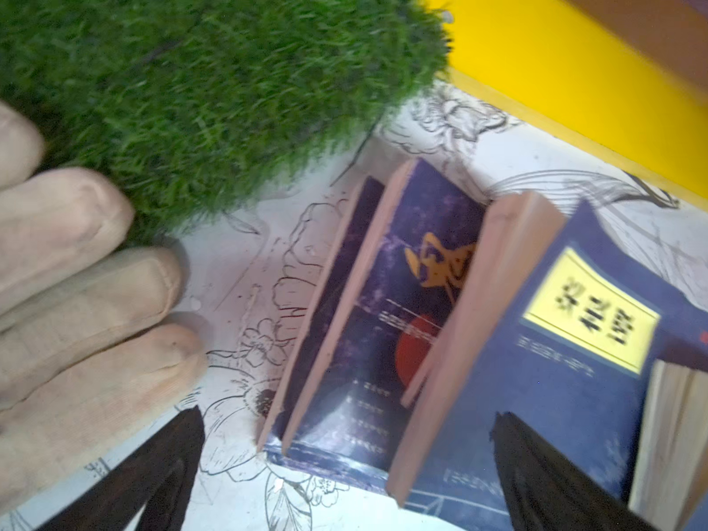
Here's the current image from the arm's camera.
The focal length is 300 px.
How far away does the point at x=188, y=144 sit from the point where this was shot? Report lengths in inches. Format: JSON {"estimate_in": 5}
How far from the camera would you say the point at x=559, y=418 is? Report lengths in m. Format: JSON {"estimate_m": 0.14}
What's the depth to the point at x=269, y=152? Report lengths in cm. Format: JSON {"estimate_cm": 14}
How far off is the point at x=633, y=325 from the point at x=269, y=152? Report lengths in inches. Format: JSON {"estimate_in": 8}
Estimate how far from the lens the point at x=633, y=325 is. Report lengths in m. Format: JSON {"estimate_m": 0.15}
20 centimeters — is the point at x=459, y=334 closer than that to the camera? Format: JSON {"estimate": true}
